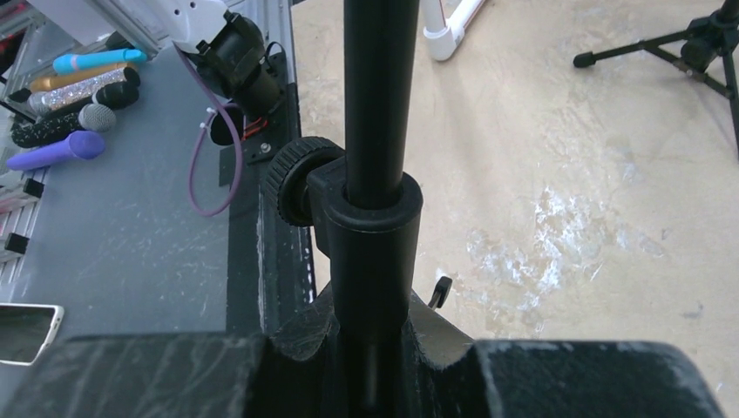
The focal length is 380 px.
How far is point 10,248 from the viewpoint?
601mm

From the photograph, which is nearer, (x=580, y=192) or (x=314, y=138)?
(x=314, y=138)

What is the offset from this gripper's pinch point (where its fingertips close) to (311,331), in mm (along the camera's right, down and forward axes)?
(-13, 0, -64)

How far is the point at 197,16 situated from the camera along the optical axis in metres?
0.408

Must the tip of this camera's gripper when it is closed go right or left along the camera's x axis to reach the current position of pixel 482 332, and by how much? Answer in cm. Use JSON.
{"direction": "right", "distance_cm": 10.1}

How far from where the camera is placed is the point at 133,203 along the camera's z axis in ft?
1.896

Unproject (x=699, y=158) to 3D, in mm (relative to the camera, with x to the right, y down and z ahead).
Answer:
(305, -52, 353)

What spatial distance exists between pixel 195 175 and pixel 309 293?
10.86 inches

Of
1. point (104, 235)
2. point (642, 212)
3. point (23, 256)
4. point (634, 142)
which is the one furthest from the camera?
point (23, 256)

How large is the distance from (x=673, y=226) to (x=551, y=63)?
0.751 ft

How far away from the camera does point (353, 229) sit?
0.067m

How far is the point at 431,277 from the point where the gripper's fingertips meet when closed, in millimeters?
253

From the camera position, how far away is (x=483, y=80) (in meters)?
0.469

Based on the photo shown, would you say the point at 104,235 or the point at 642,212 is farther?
the point at 104,235

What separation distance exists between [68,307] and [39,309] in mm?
46

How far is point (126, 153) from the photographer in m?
0.633

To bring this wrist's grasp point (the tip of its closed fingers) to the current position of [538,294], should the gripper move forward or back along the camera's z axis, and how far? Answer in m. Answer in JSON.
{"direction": "forward", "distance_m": 0.203}

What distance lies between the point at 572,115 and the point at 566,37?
11.6cm

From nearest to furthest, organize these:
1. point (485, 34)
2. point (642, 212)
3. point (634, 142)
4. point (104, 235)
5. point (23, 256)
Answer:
point (642, 212) < point (634, 142) < point (485, 34) < point (104, 235) < point (23, 256)

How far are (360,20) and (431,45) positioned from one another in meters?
0.472

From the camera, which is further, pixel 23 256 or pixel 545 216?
pixel 23 256

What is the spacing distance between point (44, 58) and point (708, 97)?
139.2 cm

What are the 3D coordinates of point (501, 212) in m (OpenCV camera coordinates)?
(0.130, -0.002, 0.395)

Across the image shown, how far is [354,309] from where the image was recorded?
0.082 meters

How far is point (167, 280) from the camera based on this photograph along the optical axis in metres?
0.494

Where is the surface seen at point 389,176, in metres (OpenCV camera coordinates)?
(0.002, -0.006, 0.065)

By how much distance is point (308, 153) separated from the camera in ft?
0.270
